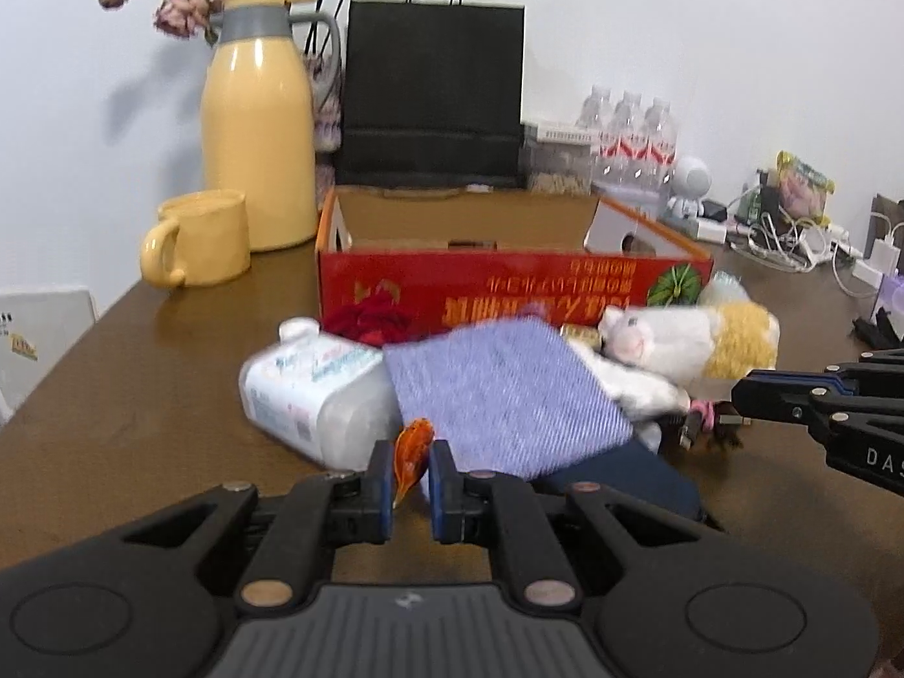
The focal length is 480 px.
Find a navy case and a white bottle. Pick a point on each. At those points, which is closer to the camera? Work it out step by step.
Navy case: pixel (624, 473), depth ≈ 19.6 cm
White bottle: pixel (304, 389), depth ≈ 22.6 cm
Depths: 19.6 < 22.6
Answer: navy case
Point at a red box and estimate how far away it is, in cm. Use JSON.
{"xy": [505, 292], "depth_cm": 34.2}
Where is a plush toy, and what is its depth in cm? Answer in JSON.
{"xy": [694, 342], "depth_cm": 25.9}
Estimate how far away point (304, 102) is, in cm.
50.0
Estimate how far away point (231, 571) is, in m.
0.075
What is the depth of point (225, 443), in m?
0.251
